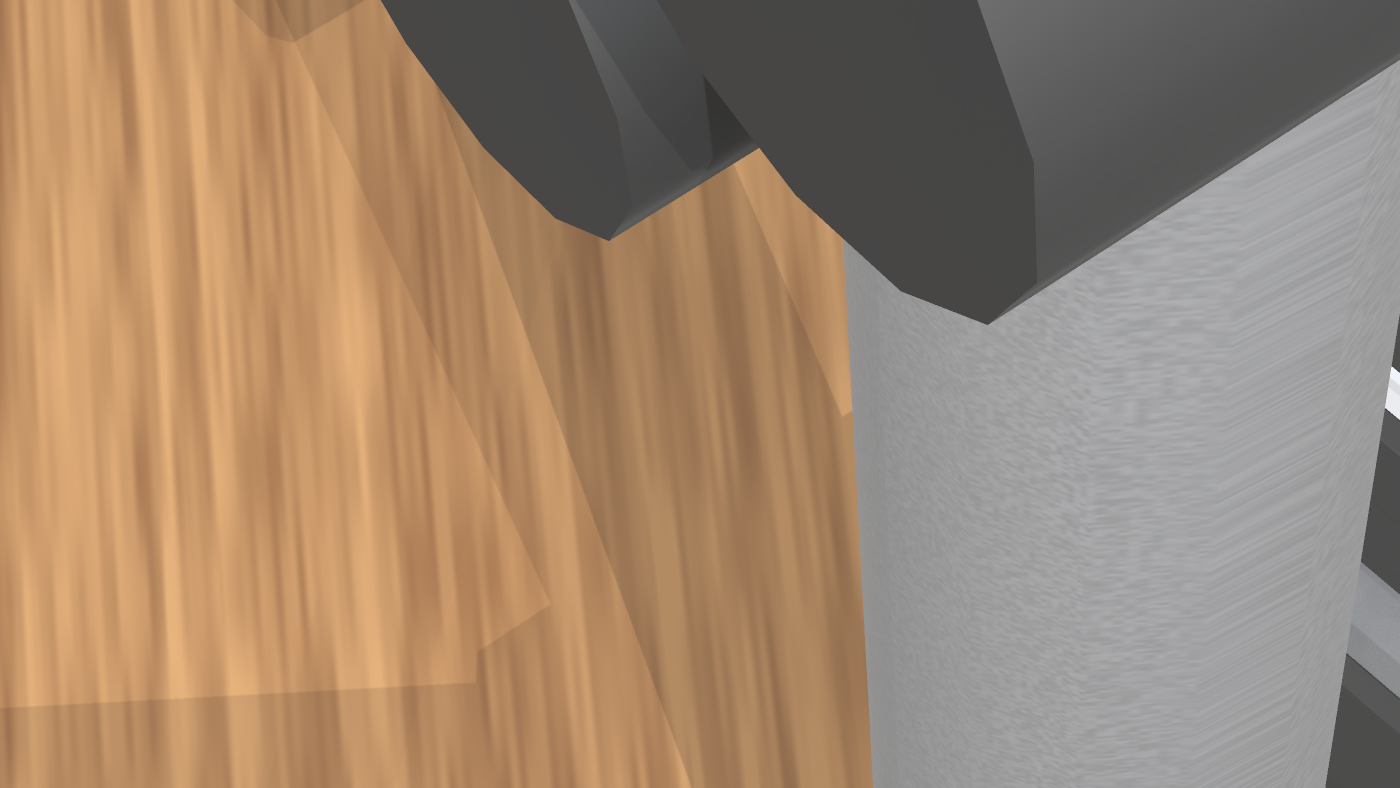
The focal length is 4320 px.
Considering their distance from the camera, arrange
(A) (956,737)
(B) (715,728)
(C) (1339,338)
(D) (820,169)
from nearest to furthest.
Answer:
(D) (820,169) → (C) (1339,338) → (A) (956,737) → (B) (715,728)

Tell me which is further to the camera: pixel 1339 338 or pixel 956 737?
pixel 956 737

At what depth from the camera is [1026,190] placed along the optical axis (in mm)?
389

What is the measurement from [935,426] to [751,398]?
446 millimetres

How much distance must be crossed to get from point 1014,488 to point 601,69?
0.075 m

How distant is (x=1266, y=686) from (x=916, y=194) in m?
0.155

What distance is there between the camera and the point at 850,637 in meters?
0.927

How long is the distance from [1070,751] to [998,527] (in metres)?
0.055

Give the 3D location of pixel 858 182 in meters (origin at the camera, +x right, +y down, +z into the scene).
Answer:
(0.016, -0.021, 0.429)

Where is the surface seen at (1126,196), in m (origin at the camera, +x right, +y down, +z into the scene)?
(0.039, -0.018, 0.399)

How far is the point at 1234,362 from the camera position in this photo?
471mm

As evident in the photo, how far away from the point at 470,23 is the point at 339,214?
1.297 ft

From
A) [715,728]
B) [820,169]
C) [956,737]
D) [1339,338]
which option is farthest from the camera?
[715,728]

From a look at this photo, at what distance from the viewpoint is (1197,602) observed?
0.519 m

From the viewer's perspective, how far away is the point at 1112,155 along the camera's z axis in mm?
392

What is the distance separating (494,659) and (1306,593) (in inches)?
16.04

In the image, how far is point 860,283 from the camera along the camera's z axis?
50.1cm

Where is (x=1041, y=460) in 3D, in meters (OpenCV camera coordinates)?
(0.039, 0.008, 0.493)

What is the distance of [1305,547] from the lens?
0.521 metres

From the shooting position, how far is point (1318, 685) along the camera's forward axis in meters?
0.569

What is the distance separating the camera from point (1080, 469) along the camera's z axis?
491 millimetres
